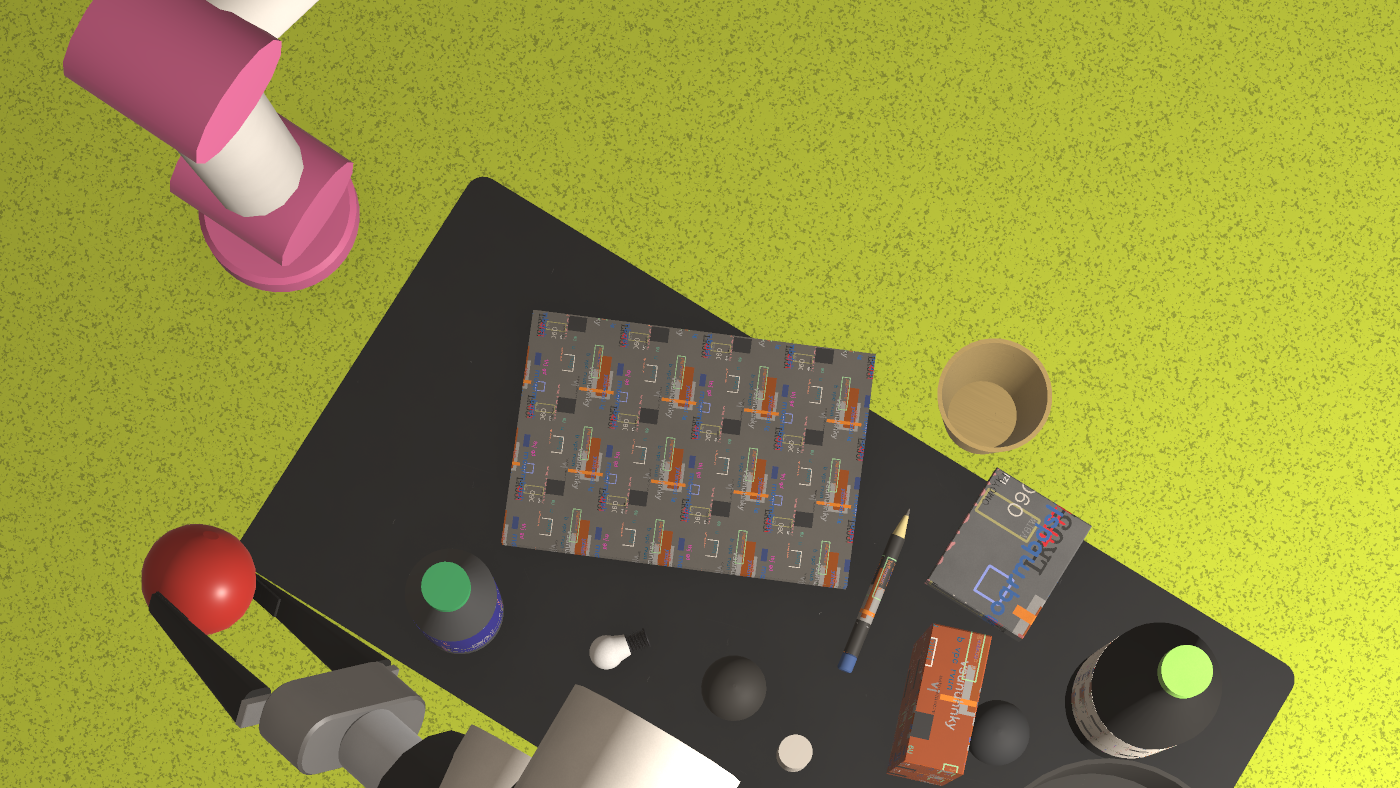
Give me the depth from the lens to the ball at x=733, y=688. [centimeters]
About 239 centimetres.
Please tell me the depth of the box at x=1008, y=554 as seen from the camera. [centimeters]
About 242 centimetres.
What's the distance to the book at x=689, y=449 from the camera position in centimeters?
About 244 centimetres.
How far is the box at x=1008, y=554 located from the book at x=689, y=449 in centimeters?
About 22 centimetres.
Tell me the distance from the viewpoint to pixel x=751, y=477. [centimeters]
About 244 centimetres.
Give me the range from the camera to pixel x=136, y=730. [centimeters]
About 243 centimetres.
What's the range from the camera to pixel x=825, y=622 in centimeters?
About 244 centimetres.
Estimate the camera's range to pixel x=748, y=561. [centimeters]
About 243 centimetres.
